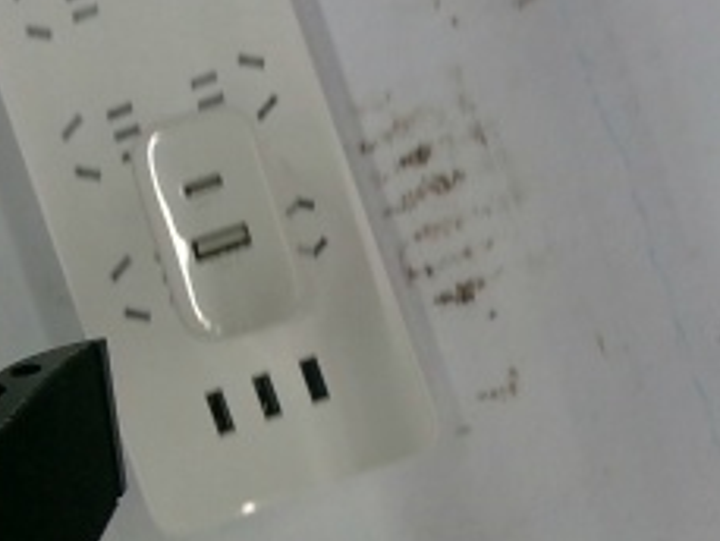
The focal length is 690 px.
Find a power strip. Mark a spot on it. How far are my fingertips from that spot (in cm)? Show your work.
Where the fingertips would meet: at (421, 360), depth ≈ 11.2 cm
Power strip: at (143, 42), depth ≈ 19.1 cm
Ahead = object depth − fingertip depth = 19.1 − 11.2 = 7.9 cm
Right of the fingertips ≈ -7.2 cm
Down from the fingertips ≈ -8.4 cm
Total distance = √(ahead² + right² + down²) = √(7.9² + (-7.2)² + (-8.4)²) = 13.6 cm
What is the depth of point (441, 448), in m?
0.219
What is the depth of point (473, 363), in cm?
21.8
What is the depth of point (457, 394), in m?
0.218
